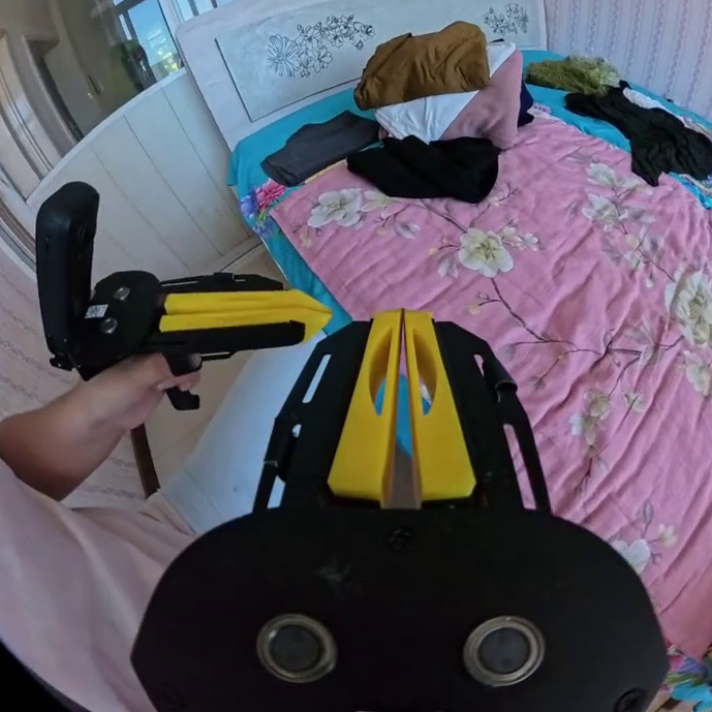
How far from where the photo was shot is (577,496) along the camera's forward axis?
25.3 centimetres

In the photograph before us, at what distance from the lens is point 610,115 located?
457 mm

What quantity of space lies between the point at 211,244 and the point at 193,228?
0.126m

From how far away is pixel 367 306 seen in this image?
1.433 ft

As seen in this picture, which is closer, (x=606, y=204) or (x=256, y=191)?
(x=606, y=204)

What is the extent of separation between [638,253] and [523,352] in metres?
0.330

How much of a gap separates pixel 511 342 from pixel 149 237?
1.447 m

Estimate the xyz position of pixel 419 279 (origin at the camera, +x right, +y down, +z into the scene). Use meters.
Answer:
(0.095, -0.115, 0.420)

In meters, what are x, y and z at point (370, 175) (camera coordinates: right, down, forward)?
(0.020, -0.365, 0.514)

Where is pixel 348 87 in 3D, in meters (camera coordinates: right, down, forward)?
(-0.071, -1.013, 0.805)

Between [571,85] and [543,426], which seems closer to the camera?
[543,426]

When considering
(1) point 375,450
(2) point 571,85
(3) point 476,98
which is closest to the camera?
(1) point 375,450

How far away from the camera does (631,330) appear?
29.4 cm

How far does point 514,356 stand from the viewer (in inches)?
13.22

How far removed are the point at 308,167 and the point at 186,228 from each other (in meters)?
0.853

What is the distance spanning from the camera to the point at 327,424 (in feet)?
0.255

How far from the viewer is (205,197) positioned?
1.078 metres

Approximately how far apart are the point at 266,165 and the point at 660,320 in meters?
0.998

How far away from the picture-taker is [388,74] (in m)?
0.444

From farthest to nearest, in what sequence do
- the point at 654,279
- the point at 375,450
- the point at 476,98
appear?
1. the point at 476,98
2. the point at 654,279
3. the point at 375,450

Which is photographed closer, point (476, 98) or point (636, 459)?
point (636, 459)

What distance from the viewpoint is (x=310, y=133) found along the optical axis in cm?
71.7

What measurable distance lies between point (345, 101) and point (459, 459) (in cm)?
114.3
